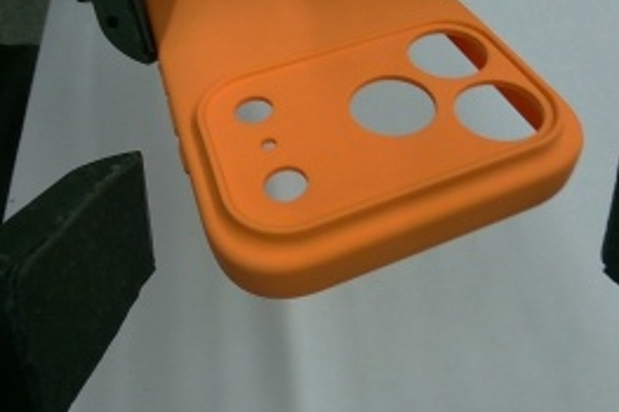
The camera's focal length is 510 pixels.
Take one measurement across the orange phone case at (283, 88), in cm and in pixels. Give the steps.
Real size: about 7.2 cm
Opposite edges: (174, 124), (483, 25)
Size in pixels = sqrt((483 - 174)^2 + (124 - 25)^2) = 324 px
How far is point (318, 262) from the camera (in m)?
0.083
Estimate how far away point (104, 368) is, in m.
0.174
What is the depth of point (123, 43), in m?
0.118
